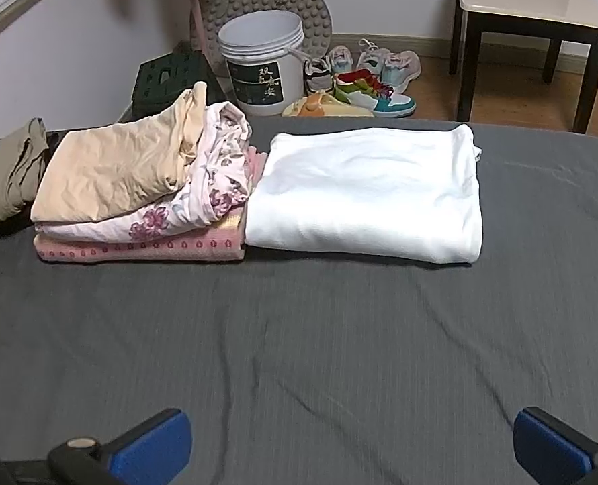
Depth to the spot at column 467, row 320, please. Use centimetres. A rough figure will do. 43
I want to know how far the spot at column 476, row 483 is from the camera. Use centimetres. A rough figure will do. 33
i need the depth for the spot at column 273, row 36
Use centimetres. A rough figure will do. 139
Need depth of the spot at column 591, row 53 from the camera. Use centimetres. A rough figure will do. 108
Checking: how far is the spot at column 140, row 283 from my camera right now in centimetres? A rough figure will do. 51
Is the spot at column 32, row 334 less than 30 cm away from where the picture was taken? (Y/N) N
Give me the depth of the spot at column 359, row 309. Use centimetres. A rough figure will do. 45
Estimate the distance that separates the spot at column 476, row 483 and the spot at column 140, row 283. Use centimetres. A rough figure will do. 38
